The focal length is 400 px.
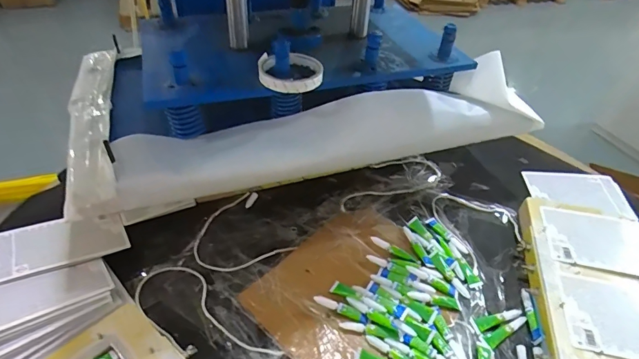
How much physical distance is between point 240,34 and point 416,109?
28.6 cm

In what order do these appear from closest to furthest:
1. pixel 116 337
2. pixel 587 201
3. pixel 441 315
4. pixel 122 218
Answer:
pixel 116 337 < pixel 441 315 < pixel 122 218 < pixel 587 201

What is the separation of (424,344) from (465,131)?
0.32 metres

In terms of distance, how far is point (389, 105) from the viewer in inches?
22.30

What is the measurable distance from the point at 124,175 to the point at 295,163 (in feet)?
0.71

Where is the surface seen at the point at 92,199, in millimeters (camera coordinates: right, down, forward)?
(-274, 24, 483)

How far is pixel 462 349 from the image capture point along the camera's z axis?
515 millimetres

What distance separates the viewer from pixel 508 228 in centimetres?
67.8

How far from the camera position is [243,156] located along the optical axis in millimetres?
526

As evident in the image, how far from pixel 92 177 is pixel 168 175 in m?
0.09

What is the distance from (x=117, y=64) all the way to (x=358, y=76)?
438 mm

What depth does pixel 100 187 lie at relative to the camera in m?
0.48

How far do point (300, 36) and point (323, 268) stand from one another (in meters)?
0.36

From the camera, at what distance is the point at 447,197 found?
2.384 feet

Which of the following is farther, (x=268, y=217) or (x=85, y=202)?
(x=268, y=217)

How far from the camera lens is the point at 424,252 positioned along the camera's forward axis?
0.62 metres

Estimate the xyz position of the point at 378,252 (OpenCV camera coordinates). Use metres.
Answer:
(0.091, 0.112, 0.617)

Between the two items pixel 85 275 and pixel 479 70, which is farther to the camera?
pixel 479 70

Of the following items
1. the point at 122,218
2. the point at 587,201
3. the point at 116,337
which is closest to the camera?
the point at 116,337

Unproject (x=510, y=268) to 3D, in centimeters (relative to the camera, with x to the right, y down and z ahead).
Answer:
(29.7, 13.8, 62.3)

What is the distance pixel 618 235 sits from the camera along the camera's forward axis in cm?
62.8

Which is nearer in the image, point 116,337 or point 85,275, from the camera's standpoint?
point 116,337

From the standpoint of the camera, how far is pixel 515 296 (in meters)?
0.58
